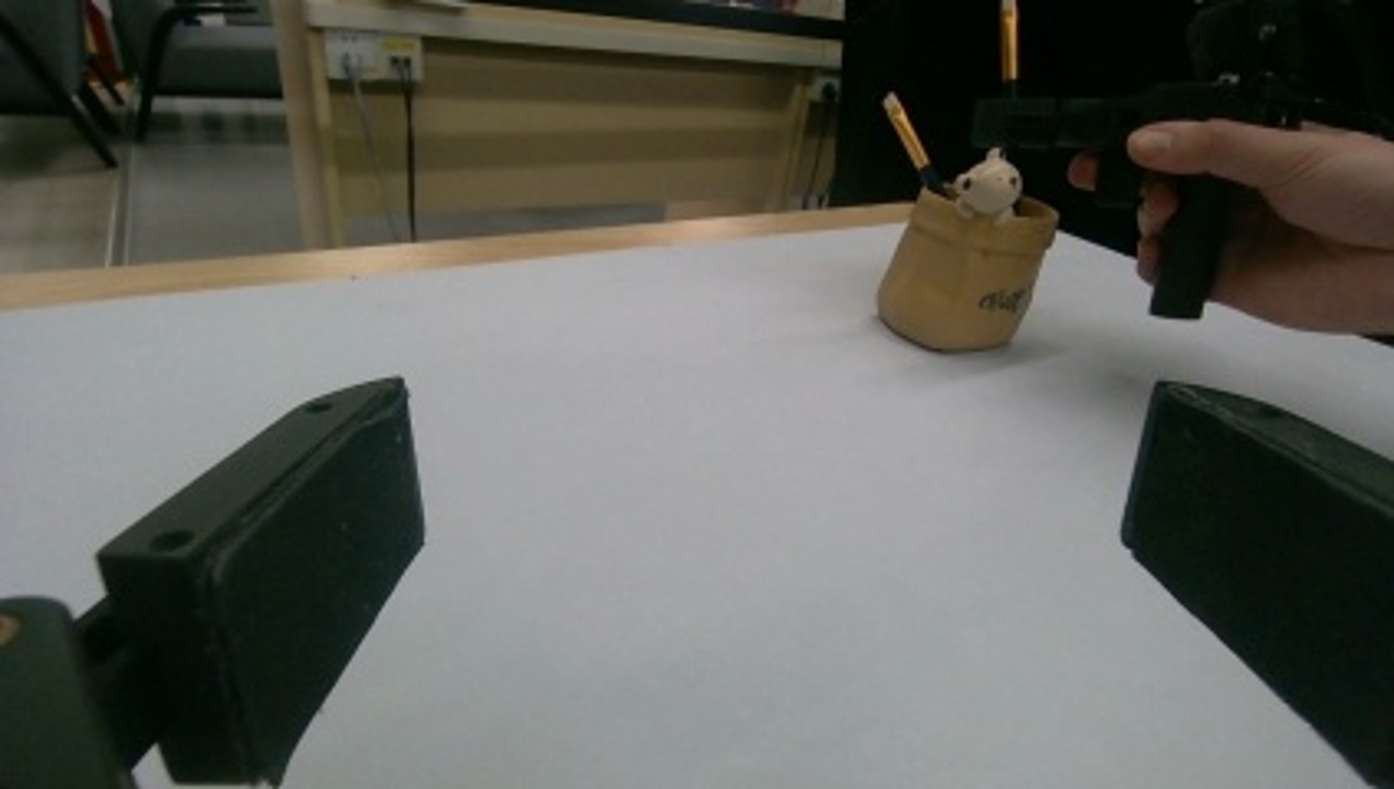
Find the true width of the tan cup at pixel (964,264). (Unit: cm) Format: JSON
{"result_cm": 7.4}
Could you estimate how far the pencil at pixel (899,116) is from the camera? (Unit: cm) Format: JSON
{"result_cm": 37.8}
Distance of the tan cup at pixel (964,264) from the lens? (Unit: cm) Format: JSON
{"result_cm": 37.0}
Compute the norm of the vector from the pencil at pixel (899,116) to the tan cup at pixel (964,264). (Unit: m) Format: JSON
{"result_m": 0.087}
